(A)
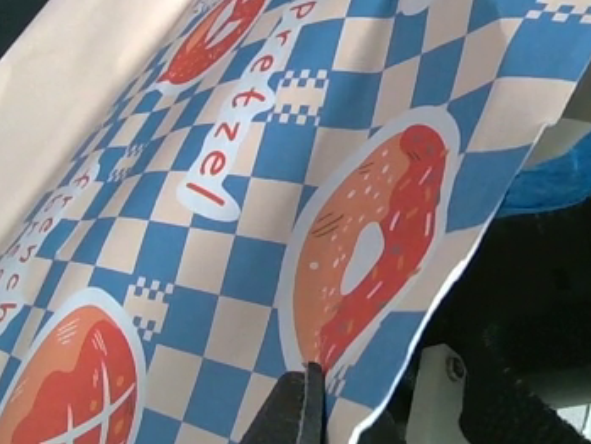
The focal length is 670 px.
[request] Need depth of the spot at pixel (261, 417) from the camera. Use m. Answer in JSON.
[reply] {"result_m": 0.077}
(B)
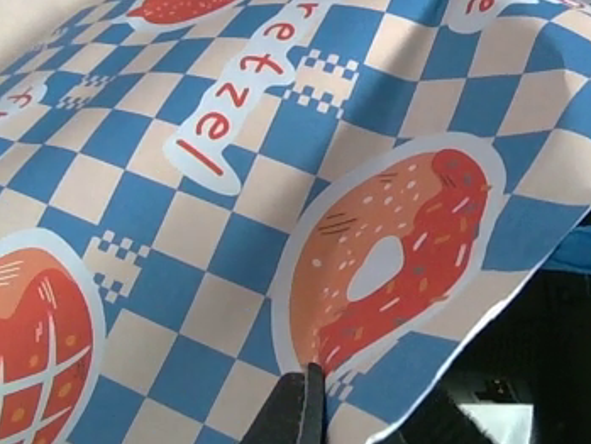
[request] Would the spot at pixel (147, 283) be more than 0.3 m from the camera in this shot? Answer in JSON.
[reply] {"result": false}
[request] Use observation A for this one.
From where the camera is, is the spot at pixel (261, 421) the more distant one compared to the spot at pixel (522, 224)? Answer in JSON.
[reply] {"result": false}
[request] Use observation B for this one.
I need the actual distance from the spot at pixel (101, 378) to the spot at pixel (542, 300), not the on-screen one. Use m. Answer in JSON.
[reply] {"result_m": 0.099}
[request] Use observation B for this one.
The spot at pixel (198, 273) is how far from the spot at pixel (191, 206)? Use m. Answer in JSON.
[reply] {"result_m": 0.018}
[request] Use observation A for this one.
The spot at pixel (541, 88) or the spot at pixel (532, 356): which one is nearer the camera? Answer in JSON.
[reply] {"result": "spot at pixel (541, 88)"}
